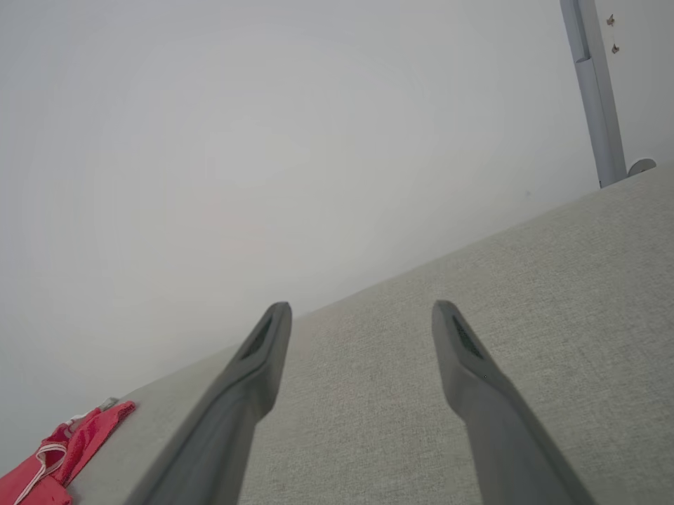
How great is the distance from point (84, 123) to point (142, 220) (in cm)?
17.0

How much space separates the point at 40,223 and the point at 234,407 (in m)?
0.76

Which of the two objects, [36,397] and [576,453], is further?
[36,397]

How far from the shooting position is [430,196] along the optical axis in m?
0.54

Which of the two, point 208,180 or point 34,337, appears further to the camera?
point 34,337

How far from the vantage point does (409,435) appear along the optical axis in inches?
9.52

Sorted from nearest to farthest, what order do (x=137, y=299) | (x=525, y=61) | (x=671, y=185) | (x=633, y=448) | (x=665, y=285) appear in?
(x=633, y=448) → (x=665, y=285) → (x=671, y=185) → (x=525, y=61) → (x=137, y=299)

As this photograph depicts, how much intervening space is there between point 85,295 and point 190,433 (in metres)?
0.78

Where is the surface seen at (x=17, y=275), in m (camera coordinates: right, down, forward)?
(-0.625, 0.045, 0.684)

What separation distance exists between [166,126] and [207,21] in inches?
6.37

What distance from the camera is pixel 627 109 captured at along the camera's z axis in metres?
0.48

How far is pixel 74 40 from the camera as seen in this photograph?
19.52 inches

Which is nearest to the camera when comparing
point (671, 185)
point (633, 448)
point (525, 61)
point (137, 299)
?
point (633, 448)

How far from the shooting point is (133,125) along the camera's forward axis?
0.54m

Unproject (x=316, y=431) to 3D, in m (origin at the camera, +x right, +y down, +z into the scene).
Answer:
(-0.017, 0.151, 0.292)

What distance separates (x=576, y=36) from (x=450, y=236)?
1.069ft

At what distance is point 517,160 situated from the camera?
0.50 metres

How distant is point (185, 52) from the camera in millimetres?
488

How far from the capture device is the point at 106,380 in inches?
31.91

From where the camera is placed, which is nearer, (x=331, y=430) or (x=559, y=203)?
(x=331, y=430)

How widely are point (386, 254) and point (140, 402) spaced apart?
46.7 cm

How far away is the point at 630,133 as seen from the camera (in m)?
0.50

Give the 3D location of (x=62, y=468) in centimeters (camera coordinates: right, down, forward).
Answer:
(-37.5, 29.6, 47.1)
